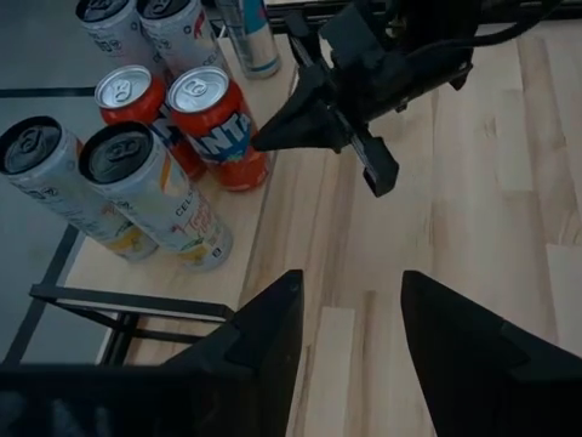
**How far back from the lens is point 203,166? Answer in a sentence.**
It's roughly 44.8cm from the lens.

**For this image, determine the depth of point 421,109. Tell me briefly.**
Close to 61.9cm.

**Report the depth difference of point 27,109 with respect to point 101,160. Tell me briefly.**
by 213.2cm

